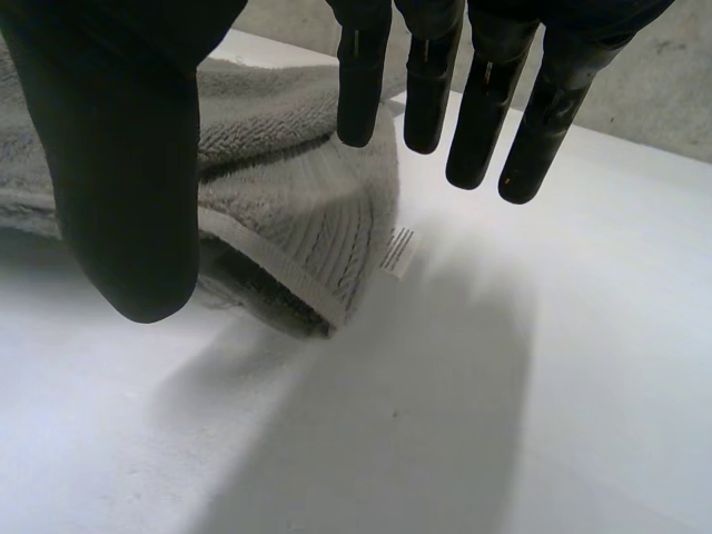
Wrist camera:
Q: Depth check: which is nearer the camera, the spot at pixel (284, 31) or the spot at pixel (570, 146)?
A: The spot at pixel (570, 146) sits closer.
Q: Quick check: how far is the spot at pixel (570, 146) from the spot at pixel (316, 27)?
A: I get 395 mm.
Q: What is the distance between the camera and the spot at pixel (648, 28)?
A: Its depth is about 491 mm.
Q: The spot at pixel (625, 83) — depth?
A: The spot at pixel (625, 83) sits about 523 mm away.
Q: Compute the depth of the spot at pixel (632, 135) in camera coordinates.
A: 542 mm or so.
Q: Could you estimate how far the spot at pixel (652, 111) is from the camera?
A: About 524 mm.
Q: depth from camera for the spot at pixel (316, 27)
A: About 641 mm from the camera.
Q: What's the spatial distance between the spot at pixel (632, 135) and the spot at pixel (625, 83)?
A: They're about 63 mm apart.
